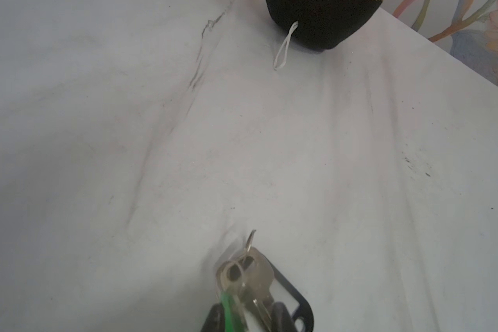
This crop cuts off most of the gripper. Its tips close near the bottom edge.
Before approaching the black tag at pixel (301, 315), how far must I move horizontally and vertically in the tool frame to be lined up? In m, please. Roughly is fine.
In the gripper's frame, pointing the fingers straight at the black tag at pixel (301, 315) calls for a shift of 0.03 m right and 0.03 m down.
